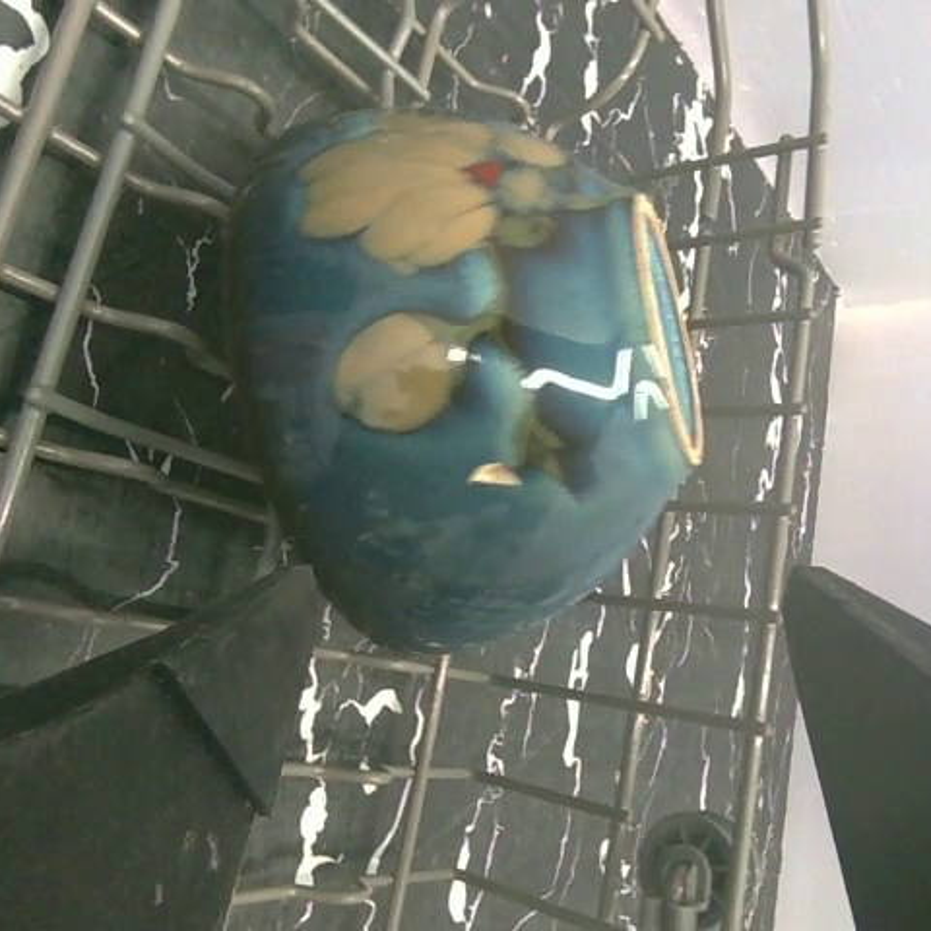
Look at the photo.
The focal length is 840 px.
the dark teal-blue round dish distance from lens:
12.7 centimeters
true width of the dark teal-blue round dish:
7.5 centimeters
